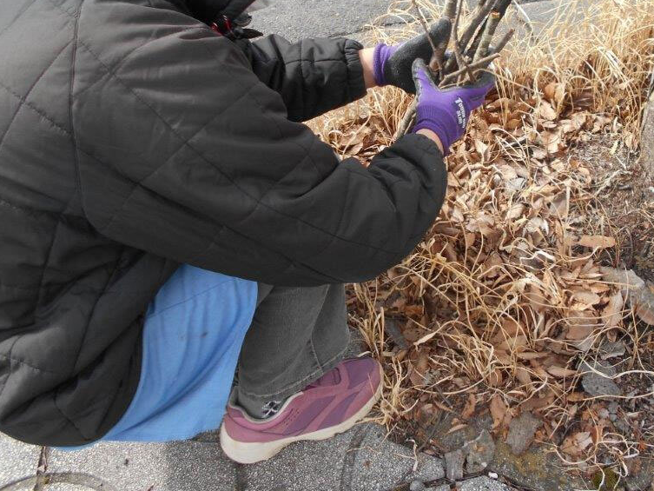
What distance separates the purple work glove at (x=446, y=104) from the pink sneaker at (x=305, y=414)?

52 centimeters

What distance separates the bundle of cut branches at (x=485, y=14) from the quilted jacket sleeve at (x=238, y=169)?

54 centimeters

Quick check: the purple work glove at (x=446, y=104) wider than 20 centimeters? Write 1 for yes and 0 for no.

0

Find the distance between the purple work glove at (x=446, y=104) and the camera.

143 centimeters

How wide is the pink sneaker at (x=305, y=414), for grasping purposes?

8 centimeters

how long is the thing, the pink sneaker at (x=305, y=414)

27 centimeters

